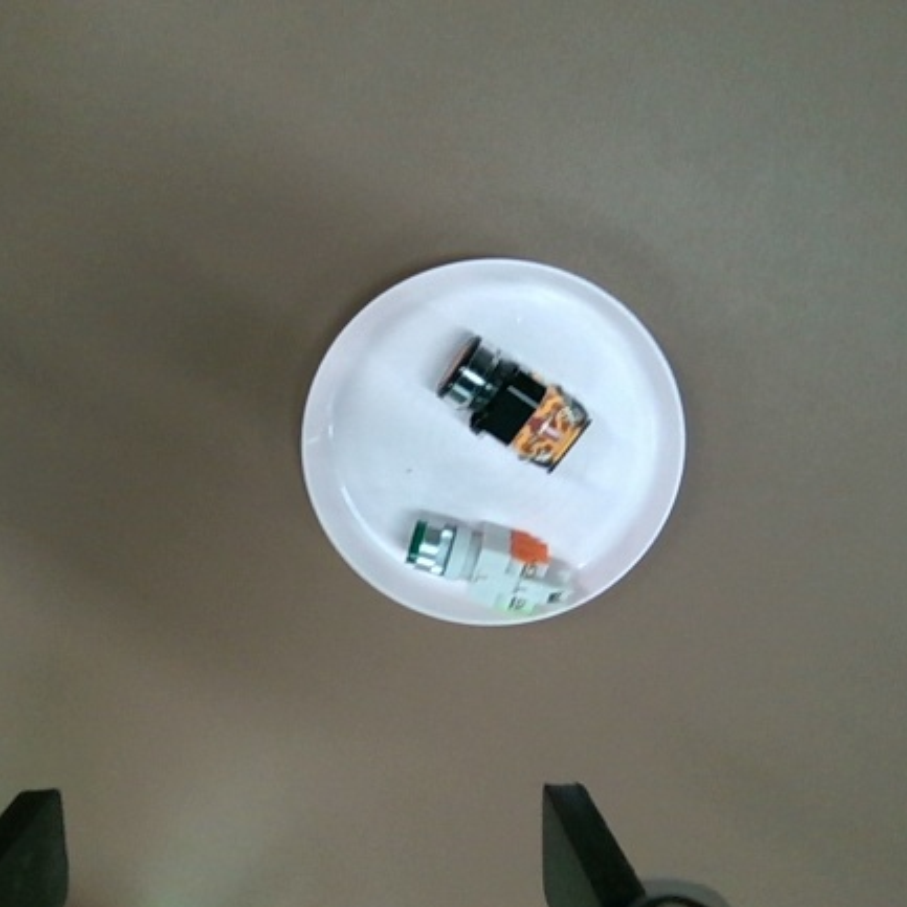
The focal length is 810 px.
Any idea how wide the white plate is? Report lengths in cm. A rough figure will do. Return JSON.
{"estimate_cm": 19}
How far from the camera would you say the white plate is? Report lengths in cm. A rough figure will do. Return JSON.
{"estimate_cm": 42}
